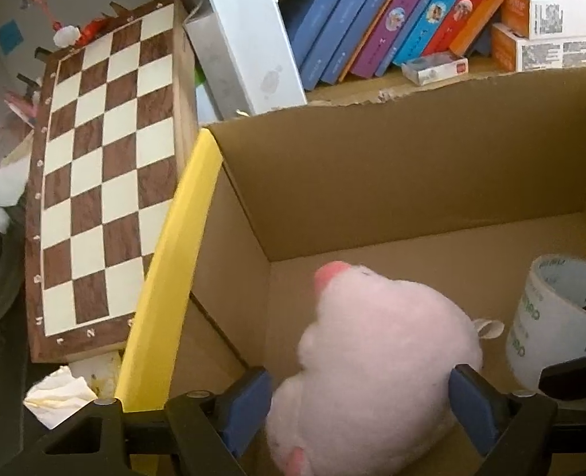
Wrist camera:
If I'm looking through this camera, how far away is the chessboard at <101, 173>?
Close to 28.4cm.
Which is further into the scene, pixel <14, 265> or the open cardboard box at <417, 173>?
Pixel <14, 265>, I'd say.
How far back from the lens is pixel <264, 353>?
That's 25.6cm.
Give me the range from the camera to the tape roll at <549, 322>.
I'd estimate 13.7cm.
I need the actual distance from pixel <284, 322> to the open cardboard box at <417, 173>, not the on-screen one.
Estimated: 12.4cm.
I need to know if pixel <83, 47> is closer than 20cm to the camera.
no
